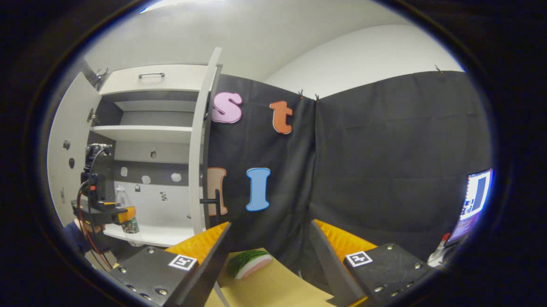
[INFO] pixel column 286, row 233 range from camera: 97.1 centimetres.
[INFO] pixel column 328, row 223 range from camera: 90.4 centimetres.
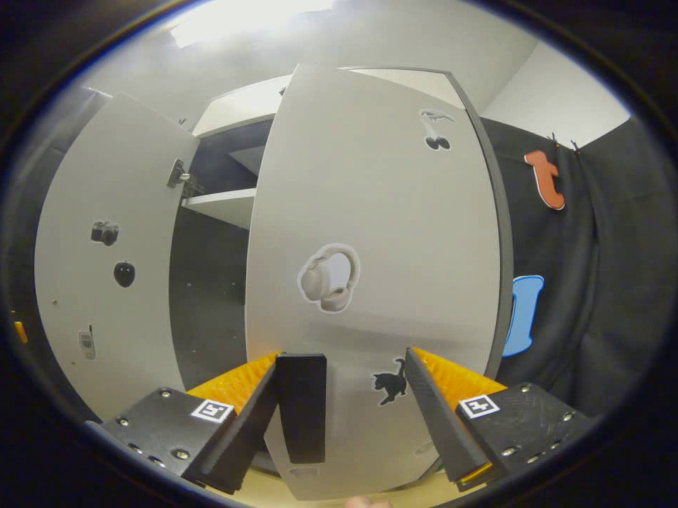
[INFO] pixel column 481, row 355 range from camera: 19.3 centimetres.
[INFO] pixel column 225, row 231 range from camera: 48.9 centimetres.
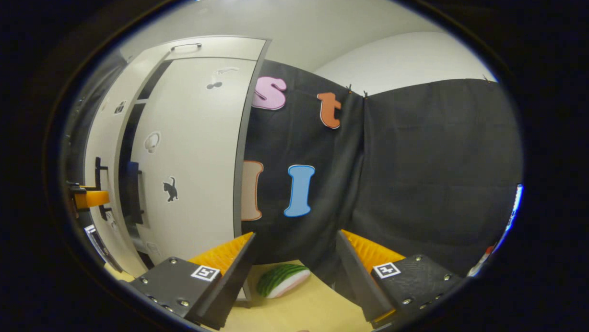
[INFO] pixel column 186, row 266 range from camera: 6.0 centimetres.
[INFO] pixel column 186, row 188 range from camera: 25.0 centimetres.
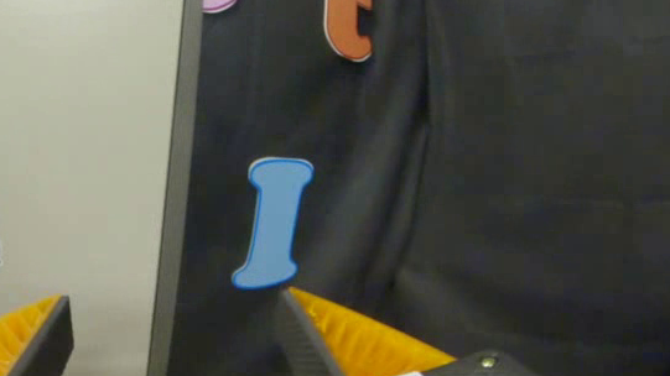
[INFO] pixel column 311, row 6 range from camera: 79.0 centimetres.
[INFO] pixel column 120, row 209 range from camera: 25.4 centimetres.
